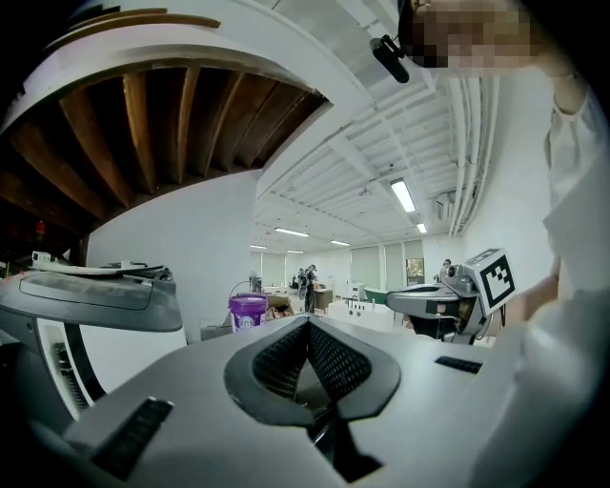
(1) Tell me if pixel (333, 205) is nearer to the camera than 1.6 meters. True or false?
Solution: False.
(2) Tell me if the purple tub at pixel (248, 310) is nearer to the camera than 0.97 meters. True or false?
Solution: True.
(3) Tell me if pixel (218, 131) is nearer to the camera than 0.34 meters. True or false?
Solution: False.
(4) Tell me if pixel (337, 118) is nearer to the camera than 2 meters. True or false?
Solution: True.
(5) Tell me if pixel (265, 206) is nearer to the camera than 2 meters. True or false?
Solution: False.
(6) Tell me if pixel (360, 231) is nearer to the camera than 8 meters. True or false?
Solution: True.
